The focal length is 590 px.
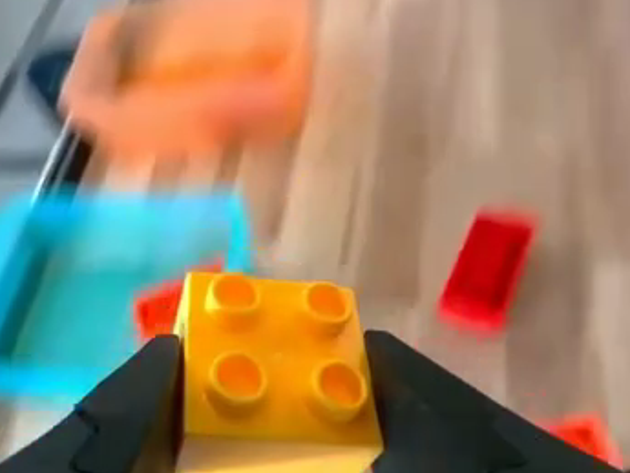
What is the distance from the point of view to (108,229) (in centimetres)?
39.8

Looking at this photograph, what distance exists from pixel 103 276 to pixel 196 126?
0.441 ft

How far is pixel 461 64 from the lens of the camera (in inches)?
18.23

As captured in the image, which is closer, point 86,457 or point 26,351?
point 86,457

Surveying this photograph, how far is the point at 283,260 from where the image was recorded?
39.2 cm

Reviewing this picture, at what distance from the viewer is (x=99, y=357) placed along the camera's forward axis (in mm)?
373

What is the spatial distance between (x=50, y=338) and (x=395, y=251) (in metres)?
0.241

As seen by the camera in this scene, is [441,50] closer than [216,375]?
No

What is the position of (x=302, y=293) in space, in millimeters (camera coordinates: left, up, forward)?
(3, -10, 101)

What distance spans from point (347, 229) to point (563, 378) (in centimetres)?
15.1

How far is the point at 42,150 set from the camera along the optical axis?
2.010m

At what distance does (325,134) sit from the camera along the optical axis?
45.1 centimetres

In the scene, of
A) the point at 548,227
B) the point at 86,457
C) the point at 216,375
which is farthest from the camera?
the point at 548,227

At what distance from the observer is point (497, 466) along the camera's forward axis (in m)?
0.065

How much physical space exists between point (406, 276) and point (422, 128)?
0.397 ft

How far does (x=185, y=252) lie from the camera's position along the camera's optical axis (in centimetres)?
40.5

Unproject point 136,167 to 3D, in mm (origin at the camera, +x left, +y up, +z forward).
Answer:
(148, 58, 475)

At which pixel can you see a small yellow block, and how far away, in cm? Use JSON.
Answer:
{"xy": [273, 377], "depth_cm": 9.0}
